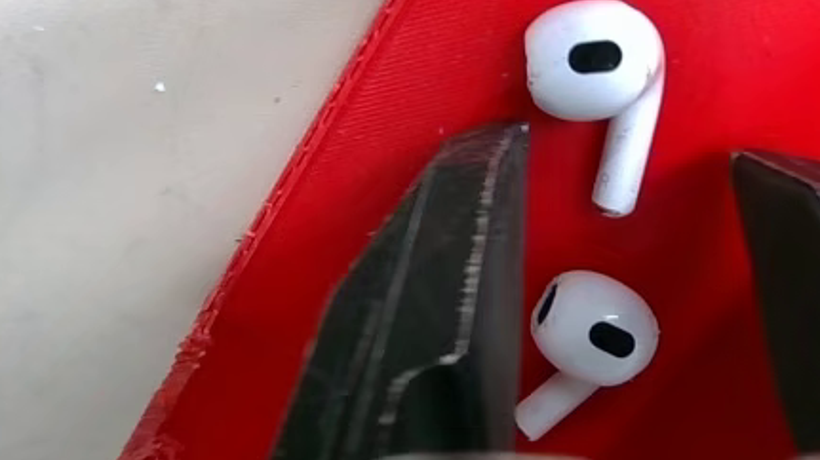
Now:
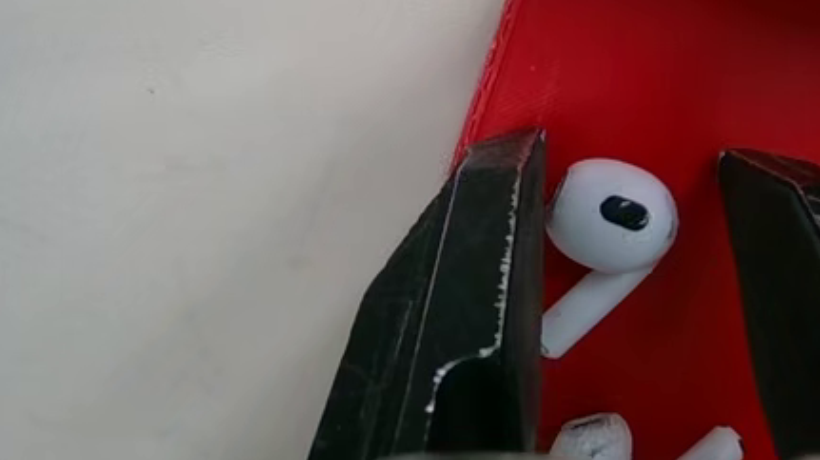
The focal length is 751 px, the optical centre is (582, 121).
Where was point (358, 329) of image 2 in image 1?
on the gripper
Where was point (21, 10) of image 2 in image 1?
out of view
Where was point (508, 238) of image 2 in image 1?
on the gripper
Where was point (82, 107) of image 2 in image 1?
out of view
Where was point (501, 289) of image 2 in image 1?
on the gripper
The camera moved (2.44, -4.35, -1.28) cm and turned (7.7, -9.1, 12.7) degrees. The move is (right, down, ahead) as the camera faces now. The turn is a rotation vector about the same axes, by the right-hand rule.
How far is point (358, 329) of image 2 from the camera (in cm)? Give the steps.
In image 1: it moves with the camera, so can't triangulate
Depth by eye ~ 6.3 cm
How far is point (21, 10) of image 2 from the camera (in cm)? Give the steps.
In image 1: out of view, so can't triangulate
Depth by eye ~ 10.1 cm
